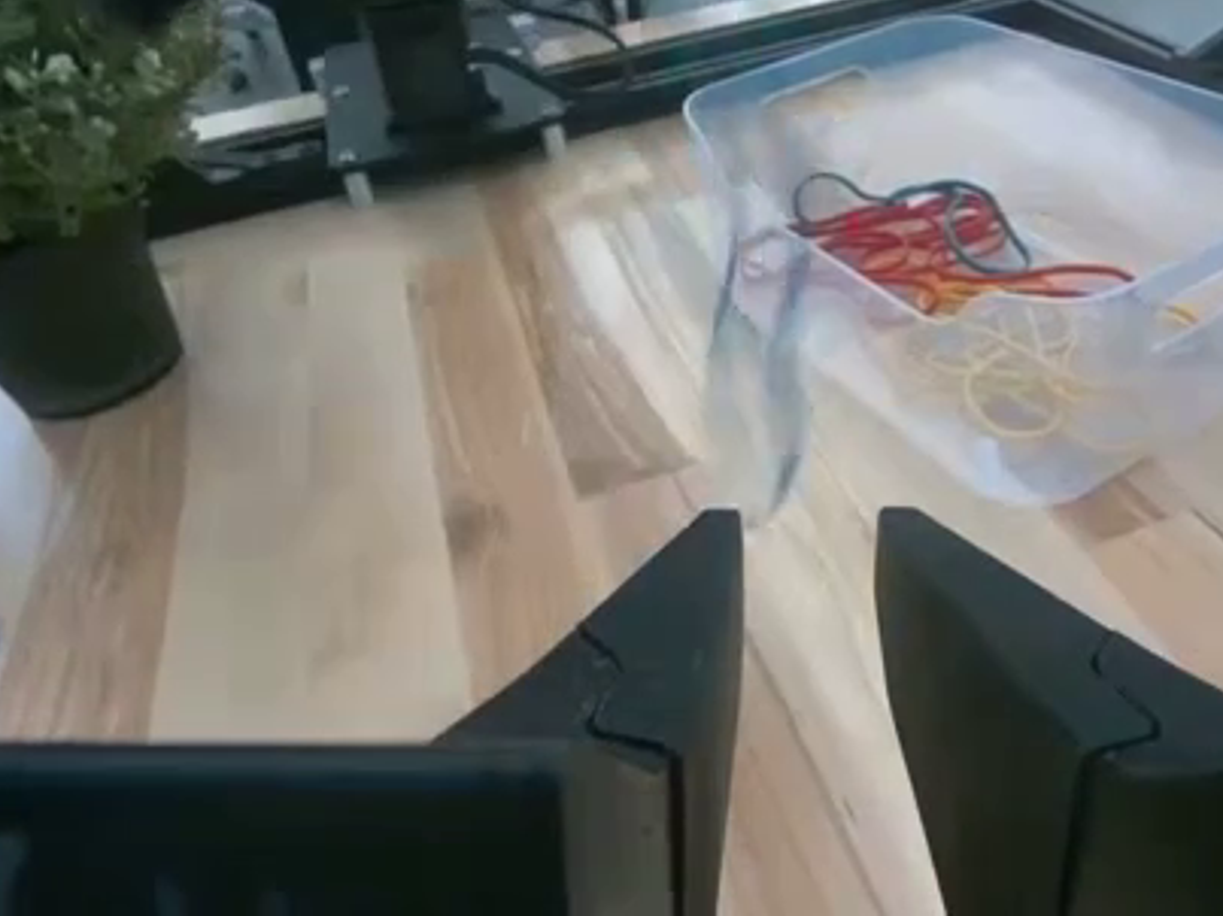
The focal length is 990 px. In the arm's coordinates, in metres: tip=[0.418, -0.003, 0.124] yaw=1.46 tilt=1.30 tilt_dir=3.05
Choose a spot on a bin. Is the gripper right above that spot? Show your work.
Bin: pixel (1018, 216)
Spot straight below the gripper: below the image
Offset right in the image ~ 0.111 m
Offset up in the image ~ 0.318 m
Image right, in the arm's axes = (cos(yaw), sin(yaw)) = (cos(1.46), sin(1.46)) = (0.111, 0.994)
Image up, in the arm's axes = (-sin(yaw), cos(yaw)) = (-0.994, 0.111)
Move = offset right * image right + offset up * image up = 0.111 * (0.111, 0.994) + 0.318 * (-0.994, 0.111) = (-0.304, 0.146) m
New position = tip + move = (0.418, -0.003) + (-0.304, 0.146) = (0.114, 0.143) m
Length of the move = sqrt((-0.304)**2 + 0.146**2) = 0.337 m
Lined up (within 0.02 m)? 0.337 >= 0.02, so no
